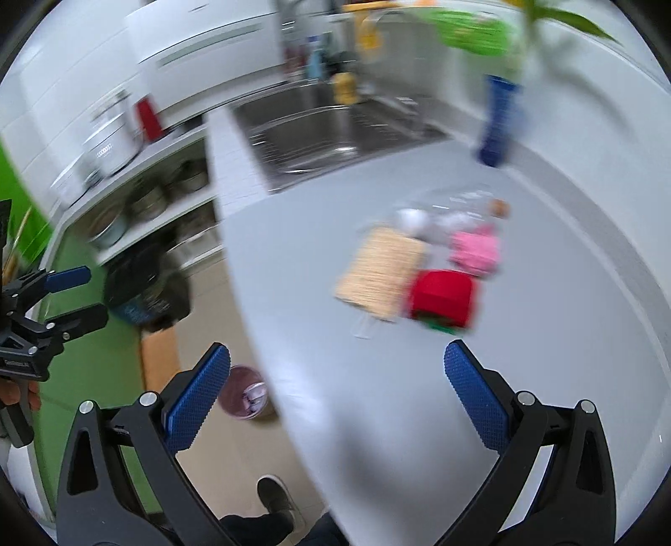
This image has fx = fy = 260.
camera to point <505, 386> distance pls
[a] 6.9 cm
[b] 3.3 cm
[a] 6.9 cm
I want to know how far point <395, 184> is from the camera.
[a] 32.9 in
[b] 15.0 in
[b] 15.0 in
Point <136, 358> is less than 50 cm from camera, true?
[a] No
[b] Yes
[a] No
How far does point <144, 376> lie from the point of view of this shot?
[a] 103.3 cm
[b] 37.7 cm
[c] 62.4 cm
[a] 103.3 cm
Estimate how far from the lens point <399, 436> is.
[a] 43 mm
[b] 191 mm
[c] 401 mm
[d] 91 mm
[b] 191 mm
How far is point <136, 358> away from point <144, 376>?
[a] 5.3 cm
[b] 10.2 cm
[b] 10.2 cm
